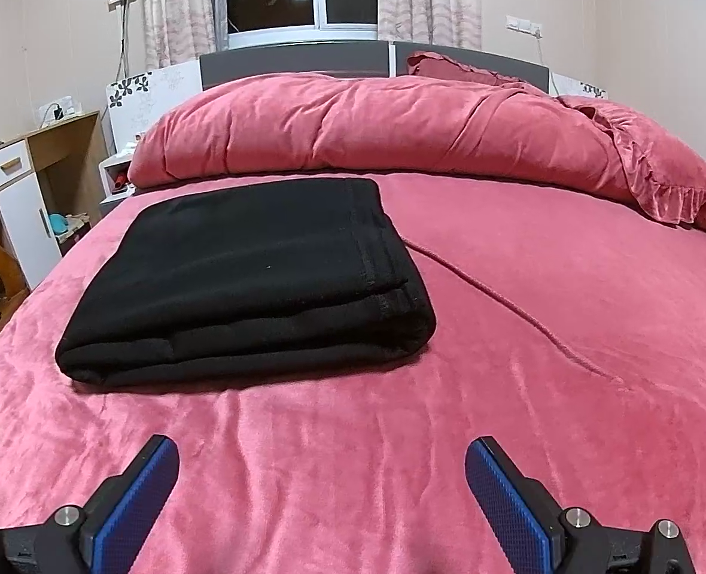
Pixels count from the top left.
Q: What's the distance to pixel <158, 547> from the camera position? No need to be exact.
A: Approximately 149 mm.
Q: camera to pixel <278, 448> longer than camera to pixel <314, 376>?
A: no
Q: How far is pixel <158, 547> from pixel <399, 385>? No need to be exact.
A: Somewhere around 198 mm.
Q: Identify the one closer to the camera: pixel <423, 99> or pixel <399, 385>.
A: Pixel <399, 385> is closer to the camera.
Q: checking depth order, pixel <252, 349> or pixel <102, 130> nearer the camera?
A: Pixel <252, 349> is closest.
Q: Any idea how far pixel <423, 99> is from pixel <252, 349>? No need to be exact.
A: The distance is about 650 mm.
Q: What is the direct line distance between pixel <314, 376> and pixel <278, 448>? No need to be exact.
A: I get 66 mm.
